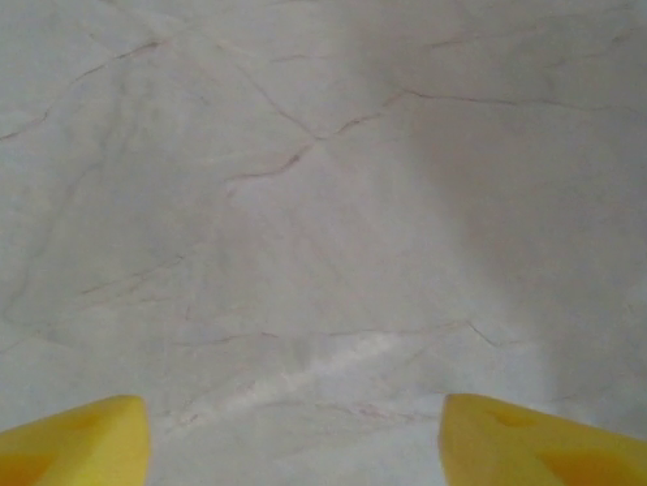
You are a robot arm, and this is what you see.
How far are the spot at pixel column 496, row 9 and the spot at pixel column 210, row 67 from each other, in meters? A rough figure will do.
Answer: Roughly 0.10 meters.
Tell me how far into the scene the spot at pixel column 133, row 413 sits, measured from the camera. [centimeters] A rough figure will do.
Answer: Roughly 9 centimeters.
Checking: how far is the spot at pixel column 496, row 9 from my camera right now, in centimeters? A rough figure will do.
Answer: Roughly 18 centimeters.
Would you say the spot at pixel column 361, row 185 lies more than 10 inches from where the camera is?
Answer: No.
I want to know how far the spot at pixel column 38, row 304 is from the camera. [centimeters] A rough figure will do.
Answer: Roughly 14 centimeters.
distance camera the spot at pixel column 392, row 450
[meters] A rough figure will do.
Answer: Roughly 0.19 meters.
